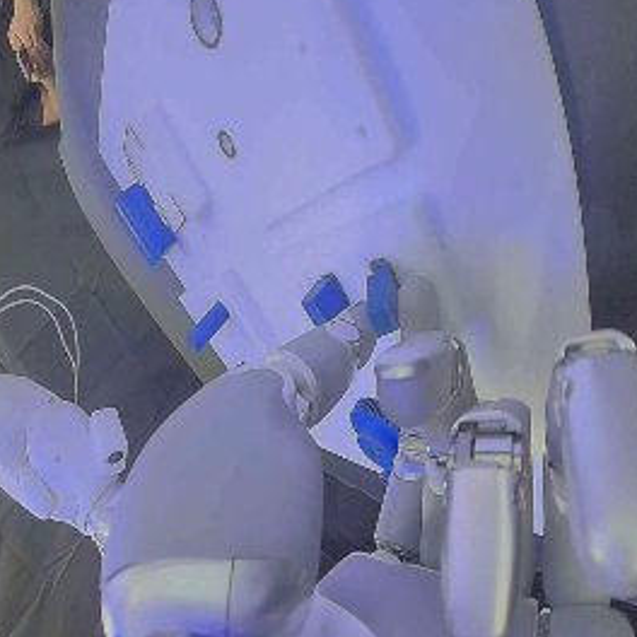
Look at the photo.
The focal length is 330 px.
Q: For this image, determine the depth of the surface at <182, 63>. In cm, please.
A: The camera is separated from the surface at <182, 63> by 15.1 centimetres.
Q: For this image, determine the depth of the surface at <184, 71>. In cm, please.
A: The camera is separated from the surface at <184, 71> by 15.4 centimetres.
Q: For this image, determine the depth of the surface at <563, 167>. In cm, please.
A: The camera is separated from the surface at <563, 167> by 7.4 centimetres.
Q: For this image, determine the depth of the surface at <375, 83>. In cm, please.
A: The camera is separated from the surface at <375, 83> by 9.5 centimetres.
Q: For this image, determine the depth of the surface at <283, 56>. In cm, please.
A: The camera is separated from the surface at <283, 56> by 10.9 centimetres.
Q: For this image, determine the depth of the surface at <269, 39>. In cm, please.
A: The camera is separated from the surface at <269, 39> by 10.9 centimetres.
